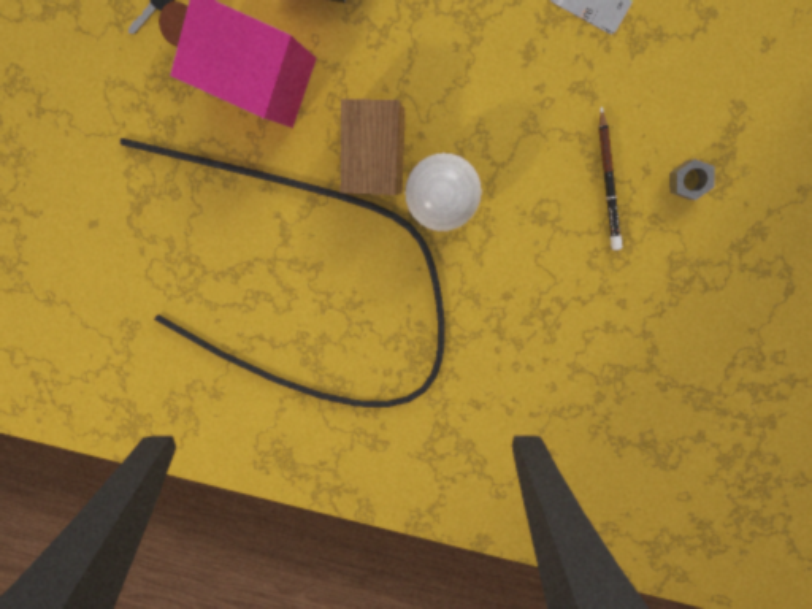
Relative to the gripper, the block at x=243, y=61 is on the left.
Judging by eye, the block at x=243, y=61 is 31.8 cm from the camera.
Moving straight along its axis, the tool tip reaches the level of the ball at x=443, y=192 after 23.3 cm.
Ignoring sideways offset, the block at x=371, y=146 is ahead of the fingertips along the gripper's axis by 26.4 cm.
